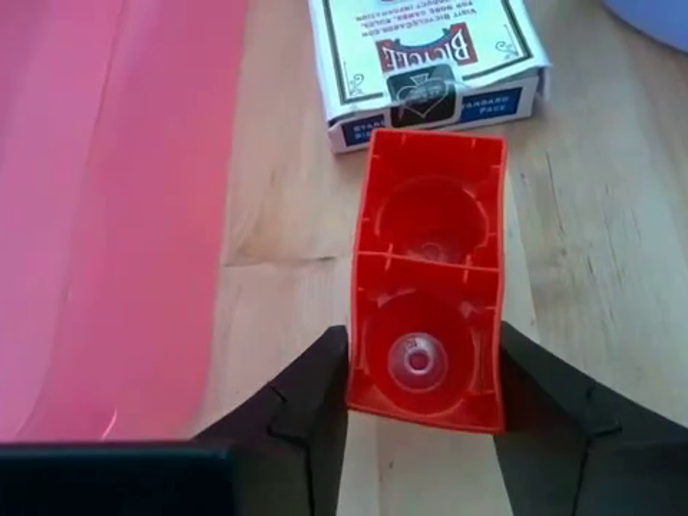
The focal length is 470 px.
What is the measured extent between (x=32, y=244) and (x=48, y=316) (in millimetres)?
27

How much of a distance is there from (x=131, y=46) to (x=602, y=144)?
177 millimetres

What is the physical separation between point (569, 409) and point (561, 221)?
8.4cm

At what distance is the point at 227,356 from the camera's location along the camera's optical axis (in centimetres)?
13.5

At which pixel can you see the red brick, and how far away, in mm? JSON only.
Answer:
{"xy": [429, 293], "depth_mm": 92}

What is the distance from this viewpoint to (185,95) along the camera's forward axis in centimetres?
17.3

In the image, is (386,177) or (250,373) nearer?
(386,177)

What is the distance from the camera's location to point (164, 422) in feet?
0.431

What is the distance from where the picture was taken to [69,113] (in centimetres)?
17.9

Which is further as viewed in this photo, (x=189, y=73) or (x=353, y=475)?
(x=189, y=73)

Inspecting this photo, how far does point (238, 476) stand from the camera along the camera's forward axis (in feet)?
0.130

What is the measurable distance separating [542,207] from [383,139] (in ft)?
0.211

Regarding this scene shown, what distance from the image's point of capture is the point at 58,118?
17.9 cm

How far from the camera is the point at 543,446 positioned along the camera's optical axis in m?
0.070

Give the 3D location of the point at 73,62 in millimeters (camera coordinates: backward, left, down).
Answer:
(-188, 105, -77)

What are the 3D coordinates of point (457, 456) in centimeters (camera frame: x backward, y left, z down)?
(-11.7, -2.9, 5.1)

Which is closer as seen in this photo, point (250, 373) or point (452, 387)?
point (452, 387)

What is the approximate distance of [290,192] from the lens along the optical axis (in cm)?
15.1

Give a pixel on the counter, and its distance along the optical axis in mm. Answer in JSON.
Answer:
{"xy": [628, 258], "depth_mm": 127}
